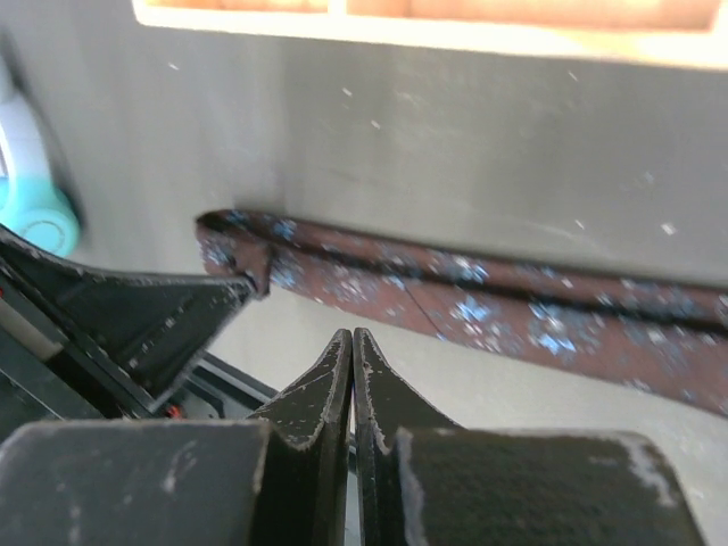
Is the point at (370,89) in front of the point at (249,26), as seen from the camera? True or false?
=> False.
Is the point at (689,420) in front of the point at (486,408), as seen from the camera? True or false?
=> True.
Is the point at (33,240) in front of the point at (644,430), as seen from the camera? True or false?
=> False.
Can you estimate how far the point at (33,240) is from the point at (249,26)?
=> About 0.329 m, straight-line.
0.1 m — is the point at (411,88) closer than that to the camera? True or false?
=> False.
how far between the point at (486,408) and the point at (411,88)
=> Looks like 0.169 m.
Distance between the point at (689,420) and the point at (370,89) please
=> Somewhere around 0.201 m.
